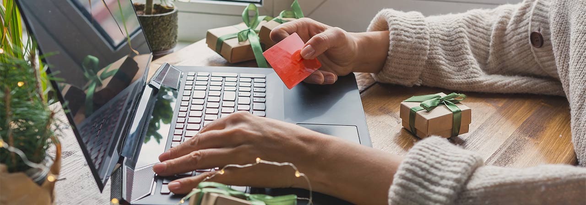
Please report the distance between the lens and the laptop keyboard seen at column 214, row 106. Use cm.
That's 93.9 centimetres.
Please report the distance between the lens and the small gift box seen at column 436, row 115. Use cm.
That's 91.8 centimetres.
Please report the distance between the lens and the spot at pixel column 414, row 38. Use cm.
That's 107.3 centimetres.
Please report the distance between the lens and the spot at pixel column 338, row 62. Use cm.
That's 109.5 centimetres.
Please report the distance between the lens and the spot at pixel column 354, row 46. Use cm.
That's 109.1 centimetres.
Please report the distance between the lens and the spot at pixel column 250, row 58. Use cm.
That's 118.5 centimetres.
